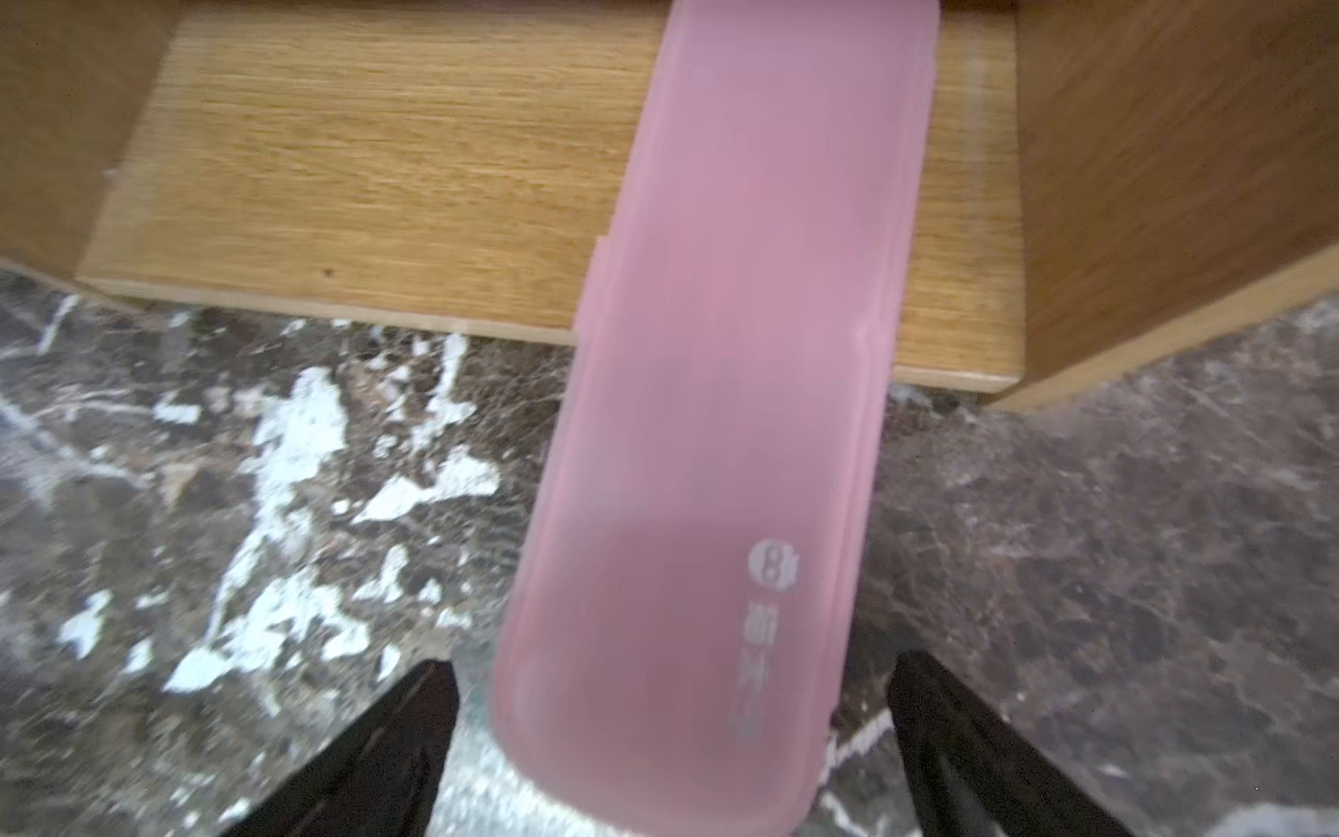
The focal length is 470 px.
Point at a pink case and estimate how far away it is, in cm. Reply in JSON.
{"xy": [731, 363], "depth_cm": 11.2}
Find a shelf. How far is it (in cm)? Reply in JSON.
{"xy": [376, 166], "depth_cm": 15.7}
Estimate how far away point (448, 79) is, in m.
0.162
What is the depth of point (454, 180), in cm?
15.3
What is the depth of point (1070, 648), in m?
0.128
